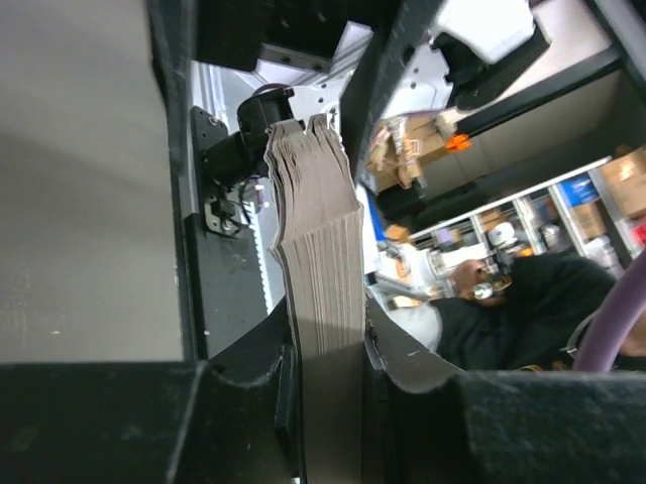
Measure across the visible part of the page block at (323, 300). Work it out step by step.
Actual size: about 1.8 cm
Endpoints: (287, 304), (365, 296)
Size in the image = sqrt((365 - 287)^2 + (304 - 296)^2) = 78 px
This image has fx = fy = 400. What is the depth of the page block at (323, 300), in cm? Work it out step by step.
Depth = focal length * actual size / size in the image = 400 * 1.8 / 78 = 9.2 cm
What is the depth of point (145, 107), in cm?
49.0
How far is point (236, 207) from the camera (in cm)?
55.9
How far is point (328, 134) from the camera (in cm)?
10.7
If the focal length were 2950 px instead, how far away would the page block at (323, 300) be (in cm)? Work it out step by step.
Depth = focal length * actual size / size in the image = 2950 * 1.8 / 78 = 68.1 cm
